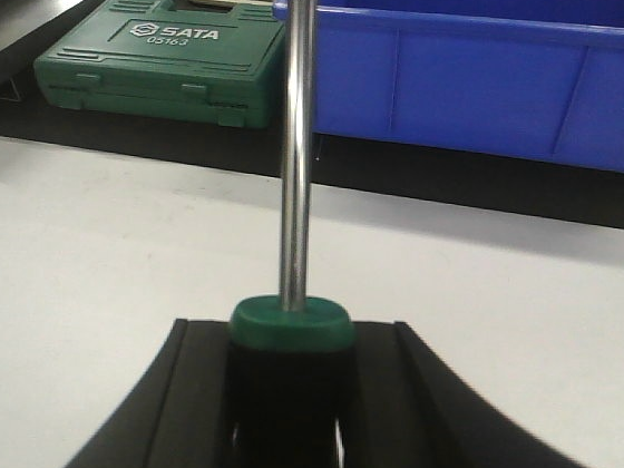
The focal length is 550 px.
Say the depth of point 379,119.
68.7 cm

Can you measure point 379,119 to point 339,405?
61.0 cm

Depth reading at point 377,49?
62.4 cm

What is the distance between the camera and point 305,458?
10.9 cm

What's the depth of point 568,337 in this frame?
53.9 cm

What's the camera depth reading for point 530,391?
49.8 cm

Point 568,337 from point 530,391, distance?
7.8 cm

